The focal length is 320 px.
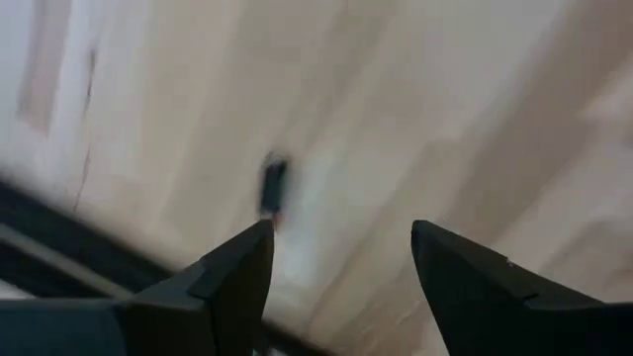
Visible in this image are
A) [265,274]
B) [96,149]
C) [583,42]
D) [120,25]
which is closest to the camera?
[265,274]

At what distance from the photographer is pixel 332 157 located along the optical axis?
7.36 inches

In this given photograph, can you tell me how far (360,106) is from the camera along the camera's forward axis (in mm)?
175

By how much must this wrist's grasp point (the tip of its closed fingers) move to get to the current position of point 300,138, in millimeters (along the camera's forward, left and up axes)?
(76, 21, 43)

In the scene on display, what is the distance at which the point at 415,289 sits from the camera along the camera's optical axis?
209 mm

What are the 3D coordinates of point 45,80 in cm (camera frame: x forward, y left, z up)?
(19.7, 16.9, 6.2)

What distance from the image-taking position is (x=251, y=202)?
0.672 ft

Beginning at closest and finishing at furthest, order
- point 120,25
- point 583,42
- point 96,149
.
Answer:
point 583,42 < point 120,25 < point 96,149

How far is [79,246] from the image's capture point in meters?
0.23

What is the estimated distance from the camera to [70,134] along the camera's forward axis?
20.7 centimetres

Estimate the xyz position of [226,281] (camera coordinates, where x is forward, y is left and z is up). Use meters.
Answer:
(0.065, 0.019, -0.020)

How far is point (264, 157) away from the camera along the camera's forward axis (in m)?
0.19

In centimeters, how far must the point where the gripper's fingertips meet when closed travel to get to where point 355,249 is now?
10.1

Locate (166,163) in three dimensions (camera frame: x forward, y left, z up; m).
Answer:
(0.204, 0.097, 0.011)

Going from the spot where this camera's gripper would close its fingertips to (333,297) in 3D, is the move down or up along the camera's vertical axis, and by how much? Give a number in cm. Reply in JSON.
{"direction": "down", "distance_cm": 6.2}

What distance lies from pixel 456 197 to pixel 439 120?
4.6 centimetres

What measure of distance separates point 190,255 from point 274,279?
0.06 metres

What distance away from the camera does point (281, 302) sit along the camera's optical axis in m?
0.23

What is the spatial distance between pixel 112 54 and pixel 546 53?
233 mm

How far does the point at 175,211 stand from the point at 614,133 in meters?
0.26

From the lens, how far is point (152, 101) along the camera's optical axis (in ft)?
0.63

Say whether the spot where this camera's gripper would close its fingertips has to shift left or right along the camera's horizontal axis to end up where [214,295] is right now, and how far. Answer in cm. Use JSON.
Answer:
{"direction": "left", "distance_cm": 2.9}

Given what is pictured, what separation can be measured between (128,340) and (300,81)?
15.7cm

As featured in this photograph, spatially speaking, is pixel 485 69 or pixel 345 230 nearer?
pixel 485 69

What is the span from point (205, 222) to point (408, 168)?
0.448ft

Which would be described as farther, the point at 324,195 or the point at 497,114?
the point at 324,195
